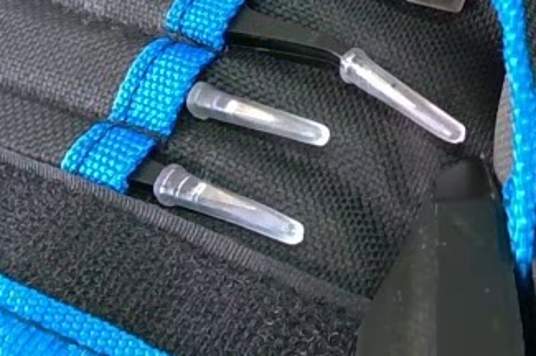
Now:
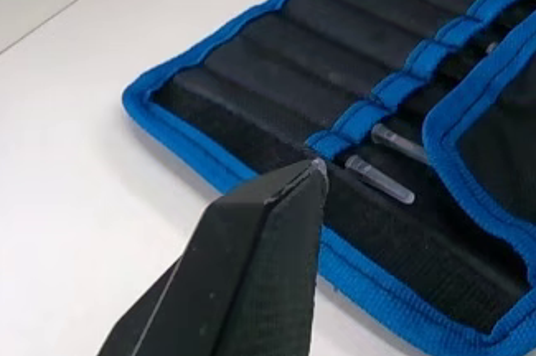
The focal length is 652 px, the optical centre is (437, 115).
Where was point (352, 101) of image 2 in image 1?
[135, 46]
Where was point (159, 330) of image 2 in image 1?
on the gripper
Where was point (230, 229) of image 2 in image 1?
on the gripper
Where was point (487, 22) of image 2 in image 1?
out of view
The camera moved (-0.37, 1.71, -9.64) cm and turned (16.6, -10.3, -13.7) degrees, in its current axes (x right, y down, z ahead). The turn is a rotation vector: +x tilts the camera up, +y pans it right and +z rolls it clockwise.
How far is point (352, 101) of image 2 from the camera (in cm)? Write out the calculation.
Match in image 1: (135, 46)
Lens distortion: small
Without the rotation = (135, 46) rotated by (-16.6, 10.3, 13.7) degrees = (269, 181)
Shift in x = 269 - 352 = -83 px
Pixels from centre = 269 - 437 = -168 px
Depth = (focal length * move right - pixels from centre * move ahead) / shift = (652 * (-0.37) - (-168) * (-9.64)) / (-83) = (-241.24 - 1619.52) / (-83) = -1860.76 / (-83) = 22.4 cm
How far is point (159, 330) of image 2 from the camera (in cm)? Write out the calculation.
Match in image 1: it moves with the camera, so can't triangulate
Depth by eye ~ 6.1 cm
